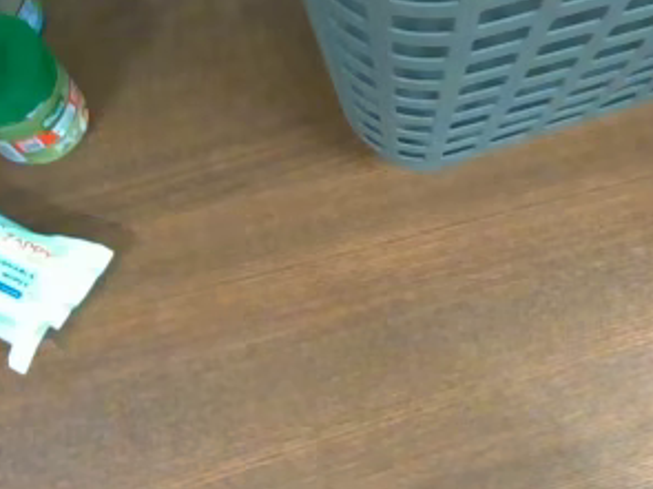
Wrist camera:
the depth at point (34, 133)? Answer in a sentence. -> It's 45.6 cm away.
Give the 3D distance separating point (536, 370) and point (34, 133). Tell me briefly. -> Just about 34.1 cm.
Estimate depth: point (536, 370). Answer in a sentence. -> Its depth is about 43.4 cm.
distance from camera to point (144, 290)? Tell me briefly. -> 46.7 cm, roughly.
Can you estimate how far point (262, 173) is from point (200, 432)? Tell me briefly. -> Approximately 16.7 cm.
